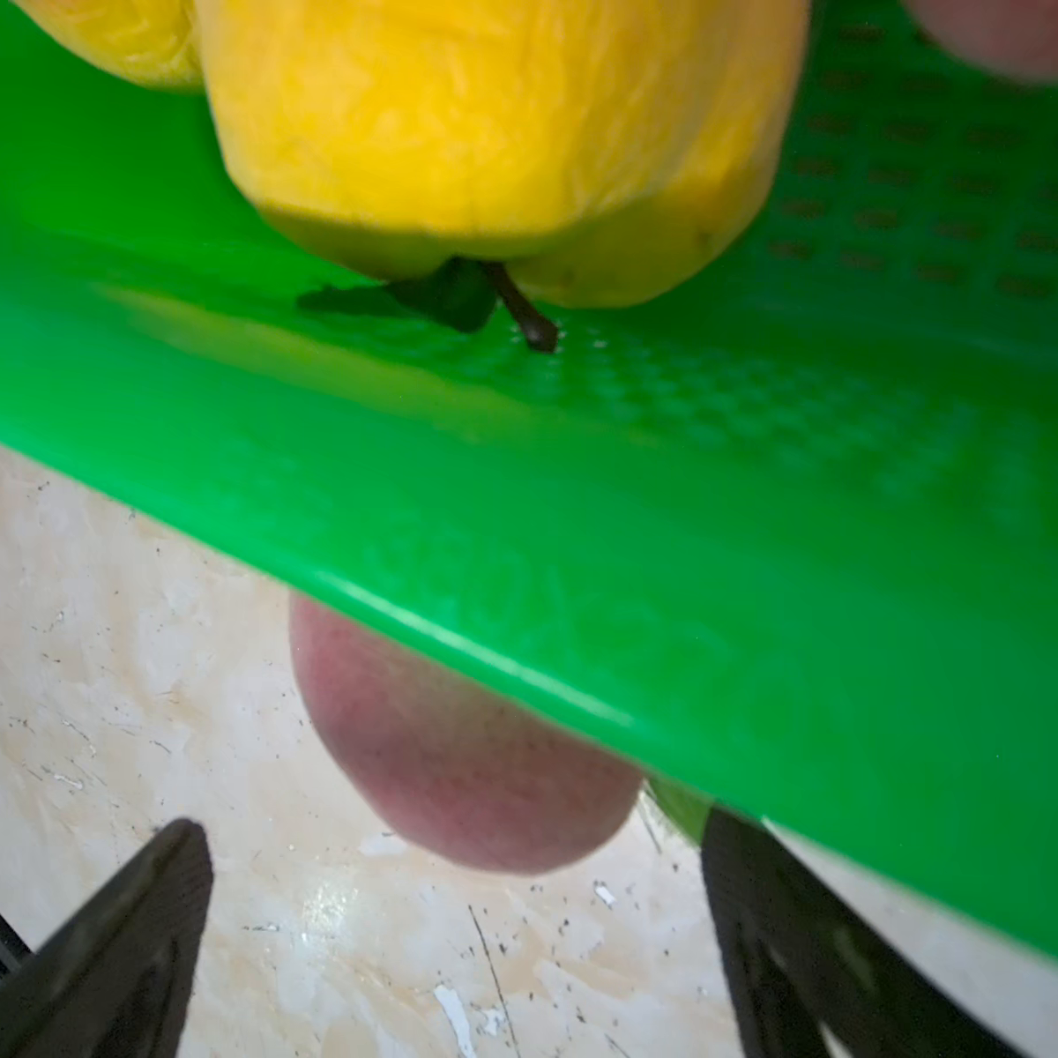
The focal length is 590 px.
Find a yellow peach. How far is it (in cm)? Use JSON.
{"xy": [498, 119], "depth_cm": 5.6}
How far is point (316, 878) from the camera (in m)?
0.185
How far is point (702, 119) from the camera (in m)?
0.064
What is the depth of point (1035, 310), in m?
0.098
